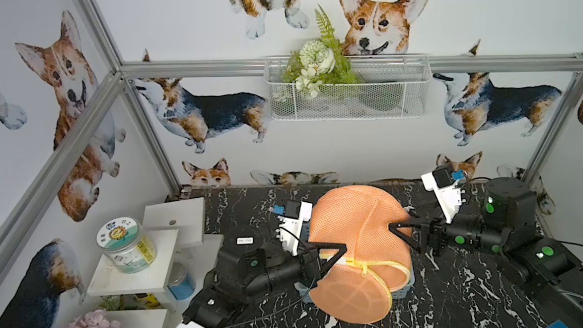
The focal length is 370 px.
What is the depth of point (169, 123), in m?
1.080
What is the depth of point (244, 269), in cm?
53.4
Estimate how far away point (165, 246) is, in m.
0.806
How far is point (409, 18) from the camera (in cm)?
88.3
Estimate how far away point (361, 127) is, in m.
1.118
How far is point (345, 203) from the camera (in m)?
0.644
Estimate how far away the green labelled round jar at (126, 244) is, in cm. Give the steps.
Edges: (110, 260), (143, 227)
Actual span ≈ 8.7 cm
Apparent span = √((143 − 110)² + (260 − 227)²) = 47 px
Distance = focal length × actual span / apparent span = 370 × 8.7 / 47 = 68.5 cm
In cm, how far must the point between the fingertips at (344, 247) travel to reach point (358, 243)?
2.7
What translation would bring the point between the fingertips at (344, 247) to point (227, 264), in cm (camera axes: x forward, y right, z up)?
-15.8, -16.7, -1.0
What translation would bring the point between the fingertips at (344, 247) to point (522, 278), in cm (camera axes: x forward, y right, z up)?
-15.9, 24.5, -3.0
